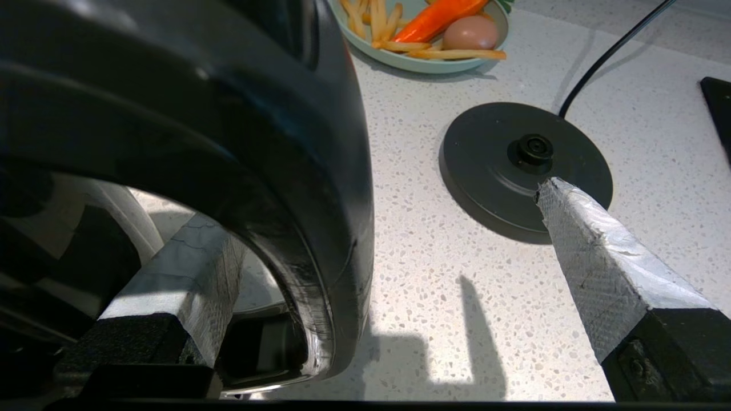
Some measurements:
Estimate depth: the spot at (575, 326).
25 cm
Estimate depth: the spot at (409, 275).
25 cm
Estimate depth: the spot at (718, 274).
28 cm
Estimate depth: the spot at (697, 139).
37 cm
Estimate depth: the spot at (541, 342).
24 cm
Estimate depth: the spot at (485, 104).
34 cm
